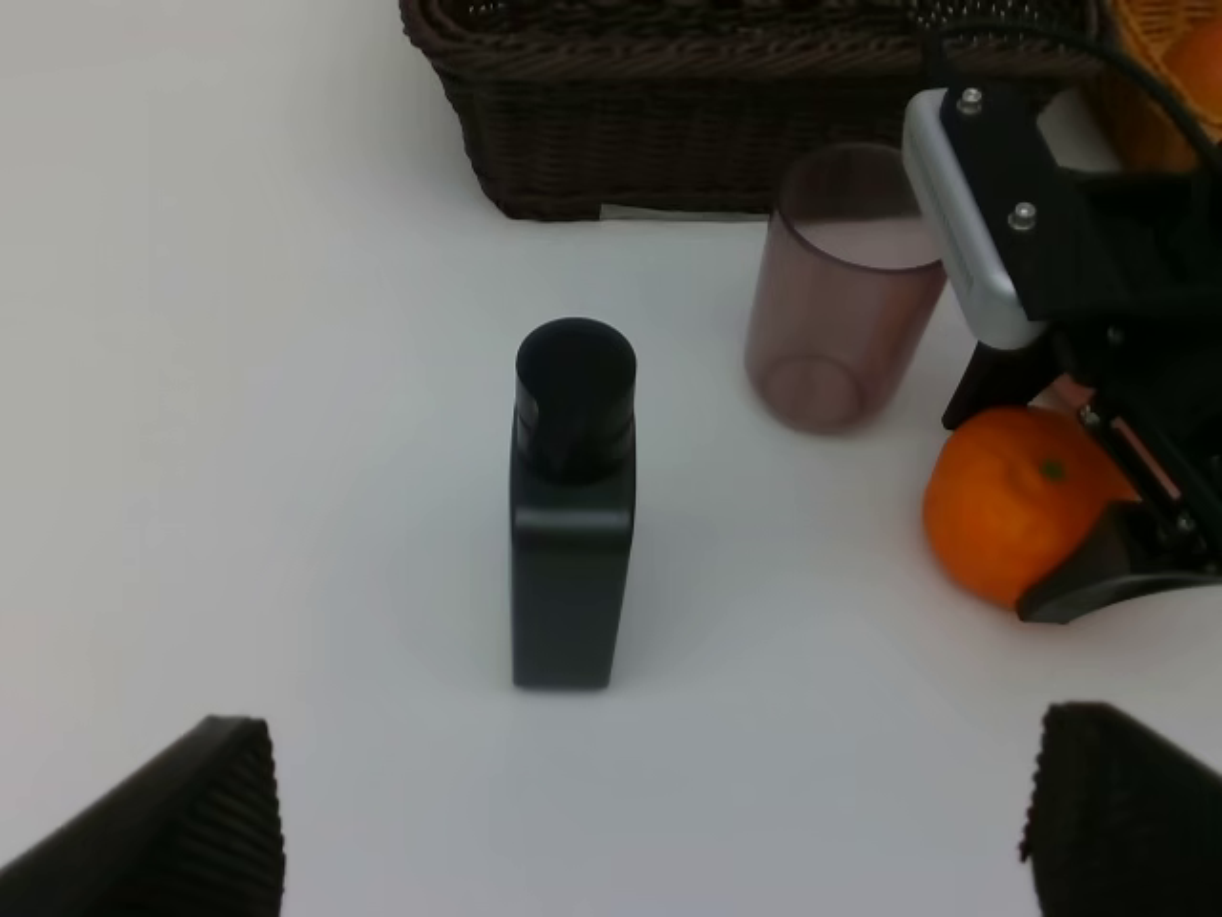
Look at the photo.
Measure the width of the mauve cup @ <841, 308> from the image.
Something like 0.063 meters.
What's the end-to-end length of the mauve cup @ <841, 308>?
About 0.114 meters.
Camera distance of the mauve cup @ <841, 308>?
Approximately 0.399 meters.
